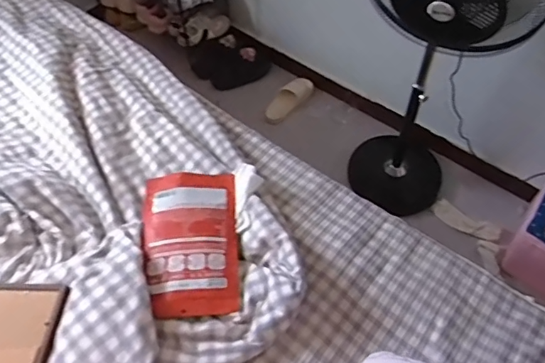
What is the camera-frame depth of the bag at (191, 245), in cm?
101.2
